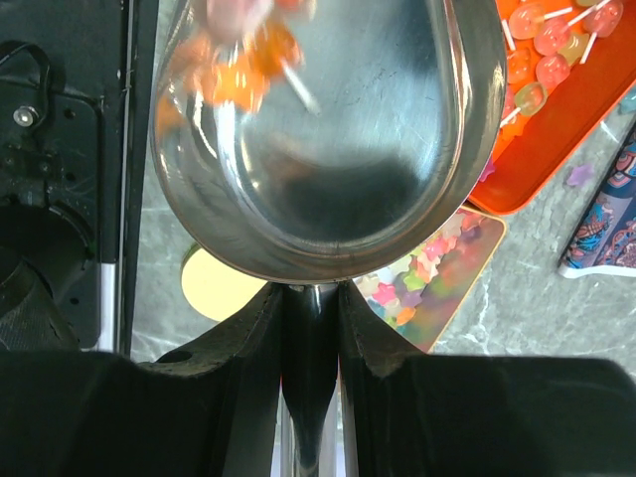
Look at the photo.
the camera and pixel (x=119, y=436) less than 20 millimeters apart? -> No.
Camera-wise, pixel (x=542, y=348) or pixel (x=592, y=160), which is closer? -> Pixel (x=592, y=160) is nearer the lens.
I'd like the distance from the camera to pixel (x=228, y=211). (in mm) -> Around 128 millimeters.
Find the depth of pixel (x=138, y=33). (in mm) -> Its depth is about 223 millimeters.
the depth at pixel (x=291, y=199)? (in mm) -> Pixel (x=291, y=199) sits about 128 millimeters away.
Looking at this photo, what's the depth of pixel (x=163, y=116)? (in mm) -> The depth is 131 millimeters.
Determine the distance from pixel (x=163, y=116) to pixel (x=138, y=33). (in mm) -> Straight line: 131 millimeters.
